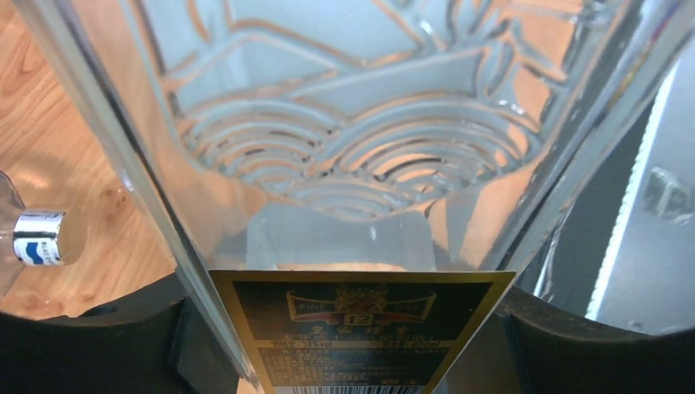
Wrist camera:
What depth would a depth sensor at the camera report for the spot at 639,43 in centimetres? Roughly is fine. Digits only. 4
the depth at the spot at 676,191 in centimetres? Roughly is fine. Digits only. 37
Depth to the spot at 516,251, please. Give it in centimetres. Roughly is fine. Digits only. 6
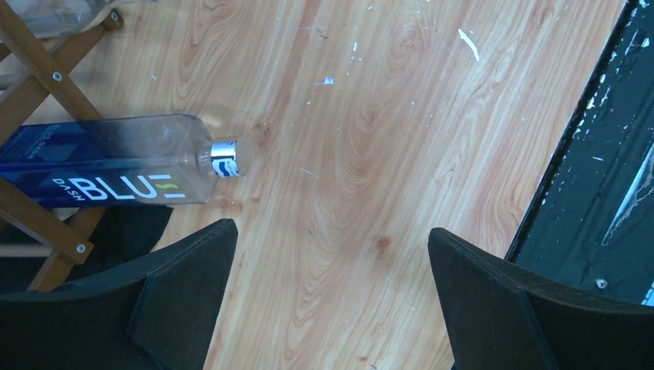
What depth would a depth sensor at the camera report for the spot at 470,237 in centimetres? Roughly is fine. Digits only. 33
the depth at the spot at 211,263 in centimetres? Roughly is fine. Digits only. 12
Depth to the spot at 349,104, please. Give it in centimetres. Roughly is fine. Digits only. 33
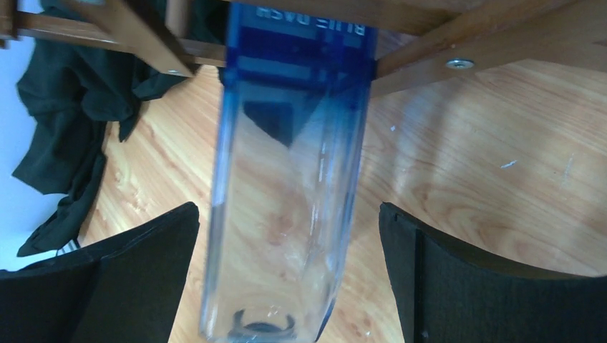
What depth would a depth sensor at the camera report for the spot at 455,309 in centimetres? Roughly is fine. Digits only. 8
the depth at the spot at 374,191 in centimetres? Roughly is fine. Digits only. 20
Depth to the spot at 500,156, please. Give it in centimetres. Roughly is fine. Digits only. 16
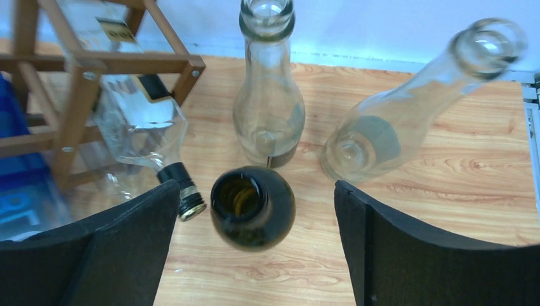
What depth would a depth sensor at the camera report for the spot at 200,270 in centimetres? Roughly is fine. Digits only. 39
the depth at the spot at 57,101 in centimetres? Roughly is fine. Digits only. 30
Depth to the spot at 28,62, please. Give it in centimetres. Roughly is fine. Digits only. 29
